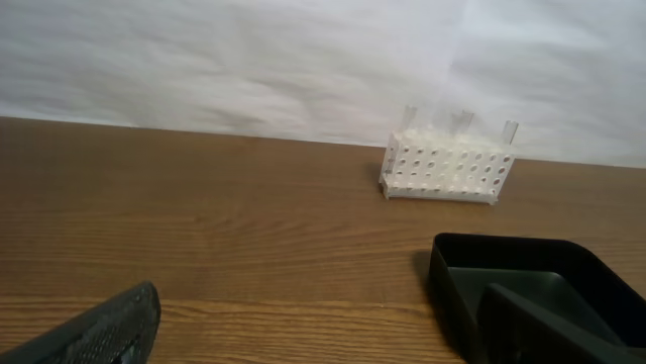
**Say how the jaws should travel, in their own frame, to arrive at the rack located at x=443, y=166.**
17.4cm right, 11.4cm down and 37.0cm forward.

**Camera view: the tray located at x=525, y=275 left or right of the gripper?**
Right.

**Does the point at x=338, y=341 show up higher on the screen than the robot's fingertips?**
No.

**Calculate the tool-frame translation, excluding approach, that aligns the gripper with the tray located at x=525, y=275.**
23.3cm right and 18.6cm down.

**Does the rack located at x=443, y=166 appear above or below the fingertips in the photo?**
Above.

